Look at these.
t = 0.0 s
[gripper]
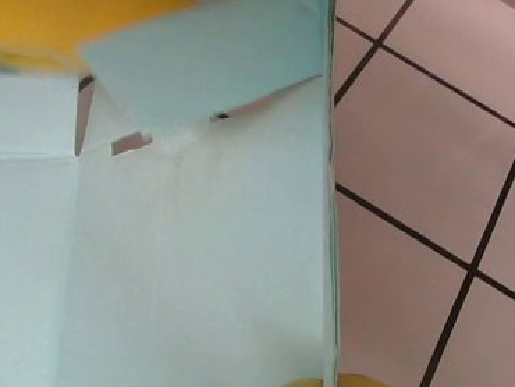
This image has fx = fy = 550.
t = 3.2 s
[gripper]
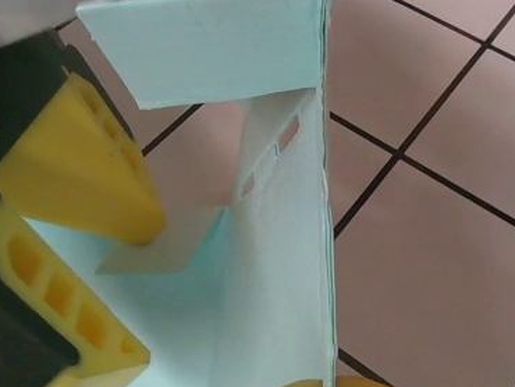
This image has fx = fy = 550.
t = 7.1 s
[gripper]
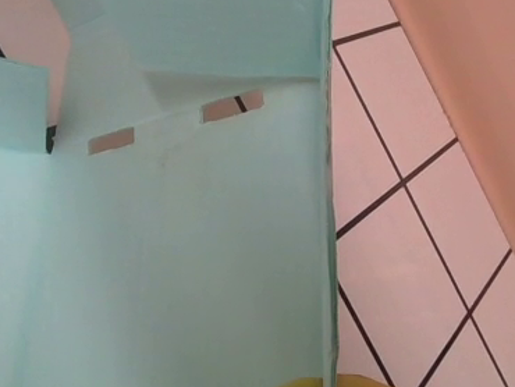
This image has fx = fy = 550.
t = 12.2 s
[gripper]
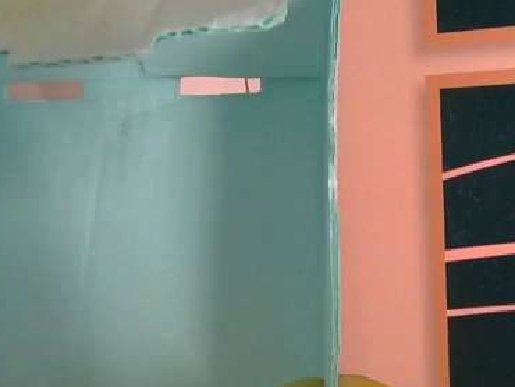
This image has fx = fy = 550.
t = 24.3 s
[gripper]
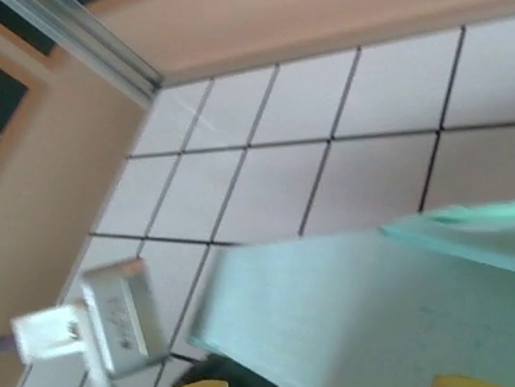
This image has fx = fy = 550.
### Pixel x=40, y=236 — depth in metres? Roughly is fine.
0.67 meters.

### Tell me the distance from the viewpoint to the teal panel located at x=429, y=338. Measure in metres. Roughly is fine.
0.12 meters.

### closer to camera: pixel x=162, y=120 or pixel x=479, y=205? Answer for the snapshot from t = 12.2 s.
Pixel x=162, y=120.

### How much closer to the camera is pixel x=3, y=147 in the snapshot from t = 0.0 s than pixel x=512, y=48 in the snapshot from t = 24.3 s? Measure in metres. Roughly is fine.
0.17 meters.

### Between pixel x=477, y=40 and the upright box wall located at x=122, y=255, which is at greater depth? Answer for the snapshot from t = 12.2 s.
Pixel x=477, y=40.

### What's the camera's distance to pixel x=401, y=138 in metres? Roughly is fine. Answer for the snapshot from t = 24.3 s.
0.41 meters.

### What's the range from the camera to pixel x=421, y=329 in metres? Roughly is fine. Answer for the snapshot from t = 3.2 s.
0.22 meters.

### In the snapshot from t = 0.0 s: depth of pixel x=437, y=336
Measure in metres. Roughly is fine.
0.23 meters.

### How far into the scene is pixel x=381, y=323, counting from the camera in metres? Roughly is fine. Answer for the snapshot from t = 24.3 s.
0.13 meters.

